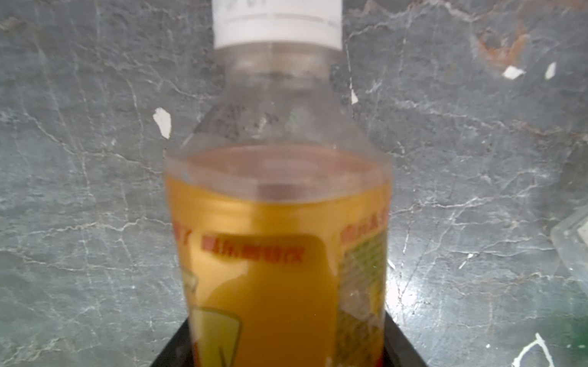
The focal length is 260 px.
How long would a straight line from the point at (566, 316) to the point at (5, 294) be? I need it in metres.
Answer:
roughly 0.266 metres
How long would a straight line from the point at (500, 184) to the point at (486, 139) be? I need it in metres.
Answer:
roughly 0.020 metres
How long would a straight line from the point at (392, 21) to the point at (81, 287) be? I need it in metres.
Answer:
roughly 0.163 metres
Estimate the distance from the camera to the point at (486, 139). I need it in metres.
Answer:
roughly 0.101 metres
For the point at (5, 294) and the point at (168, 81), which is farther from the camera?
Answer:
the point at (5, 294)
